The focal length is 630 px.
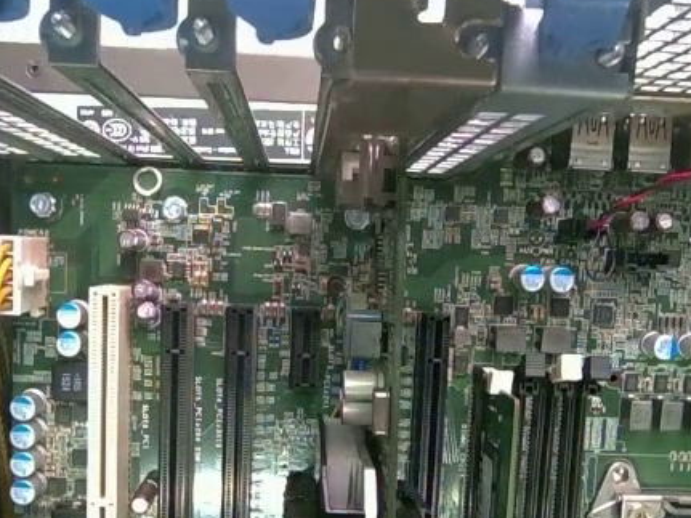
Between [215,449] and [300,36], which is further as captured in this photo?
[215,449]

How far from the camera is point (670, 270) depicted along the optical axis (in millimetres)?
213

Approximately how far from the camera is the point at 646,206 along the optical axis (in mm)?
210

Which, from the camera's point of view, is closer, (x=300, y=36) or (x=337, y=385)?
(x=300, y=36)

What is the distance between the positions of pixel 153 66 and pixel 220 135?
61 millimetres

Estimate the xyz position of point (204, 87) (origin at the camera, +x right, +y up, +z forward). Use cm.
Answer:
(-2.3, 2.8, 10.5)

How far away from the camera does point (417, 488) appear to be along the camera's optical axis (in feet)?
0.669

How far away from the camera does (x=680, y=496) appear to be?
212 mm

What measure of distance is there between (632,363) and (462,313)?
0.198ft

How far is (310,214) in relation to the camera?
0.204 meters

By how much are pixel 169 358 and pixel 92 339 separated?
0.080 ft

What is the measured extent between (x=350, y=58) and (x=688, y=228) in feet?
0.535

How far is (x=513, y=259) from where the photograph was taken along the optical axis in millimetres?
209

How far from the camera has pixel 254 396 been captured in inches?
7.99

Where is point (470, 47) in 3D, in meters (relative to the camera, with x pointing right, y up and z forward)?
(0.018, 0.031, 0.097)

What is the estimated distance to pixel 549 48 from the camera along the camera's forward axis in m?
0.095

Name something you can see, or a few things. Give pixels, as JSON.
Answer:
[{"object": "gpu", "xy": [348, 491]}]

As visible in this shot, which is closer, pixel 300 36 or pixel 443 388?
pixel 300 36
